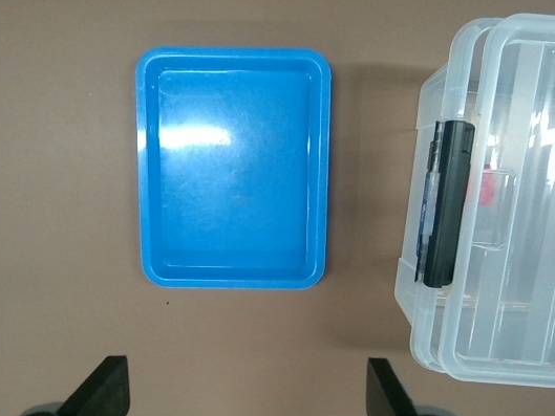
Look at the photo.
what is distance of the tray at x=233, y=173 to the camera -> Its depth is about 0.595 m.
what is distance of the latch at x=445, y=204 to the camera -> Its depth is about 0.429 m.
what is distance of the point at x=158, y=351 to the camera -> Its depth is about 0.621 m.
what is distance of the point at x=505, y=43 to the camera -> Its depth is about 0.426 m.
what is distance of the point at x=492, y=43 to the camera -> Its depth is about 0.416 m.
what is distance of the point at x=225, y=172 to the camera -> Its depth is about 0.595 m.
